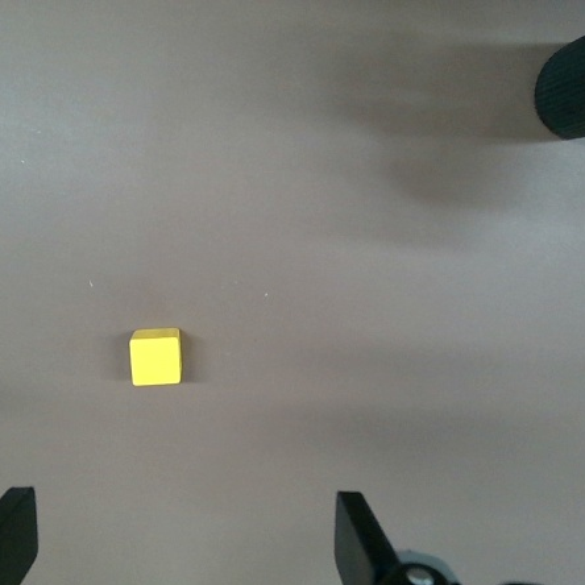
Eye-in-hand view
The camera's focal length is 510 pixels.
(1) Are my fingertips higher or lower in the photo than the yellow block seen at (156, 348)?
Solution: Lower.
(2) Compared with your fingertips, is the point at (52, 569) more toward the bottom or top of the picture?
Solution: Bottom.
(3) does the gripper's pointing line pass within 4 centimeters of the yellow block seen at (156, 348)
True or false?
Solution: False.
